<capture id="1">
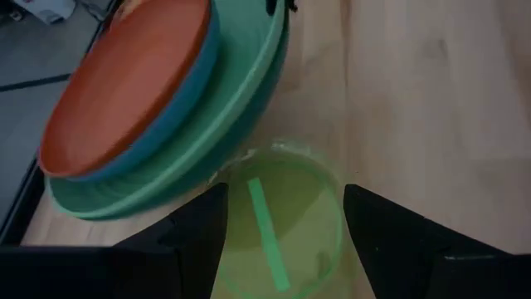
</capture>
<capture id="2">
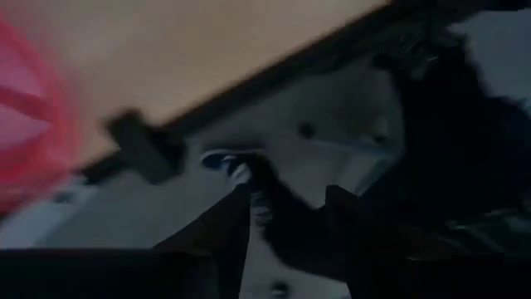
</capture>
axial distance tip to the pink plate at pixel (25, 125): 0.082 metres
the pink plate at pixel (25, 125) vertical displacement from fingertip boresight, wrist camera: up by 0.010 metres
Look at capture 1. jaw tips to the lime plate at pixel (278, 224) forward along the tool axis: 0.100 metres
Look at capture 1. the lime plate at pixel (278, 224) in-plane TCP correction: left by 0.000 metres; down by 0.082 metres
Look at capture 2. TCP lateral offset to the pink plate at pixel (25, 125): left by 0.178 metres
